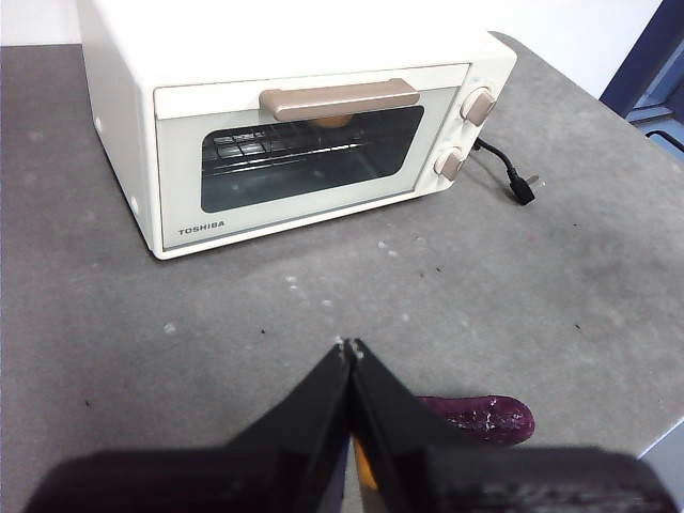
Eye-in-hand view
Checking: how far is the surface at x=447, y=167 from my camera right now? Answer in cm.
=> 55.7 centimeters.
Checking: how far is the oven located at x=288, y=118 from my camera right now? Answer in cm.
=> 35.2 centimeters.
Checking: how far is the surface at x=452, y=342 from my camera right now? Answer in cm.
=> 48.8 centimeters.
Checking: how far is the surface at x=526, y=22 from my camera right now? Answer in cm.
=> 119.4 centimeters.
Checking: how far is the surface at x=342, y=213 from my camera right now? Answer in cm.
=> 53.3 centimeters.
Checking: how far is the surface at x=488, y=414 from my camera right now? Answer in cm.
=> 39.9 centimeters.
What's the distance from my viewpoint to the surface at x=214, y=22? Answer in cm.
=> 37.0 centimeters.
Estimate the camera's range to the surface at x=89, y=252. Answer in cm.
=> 45.7 centimeters.
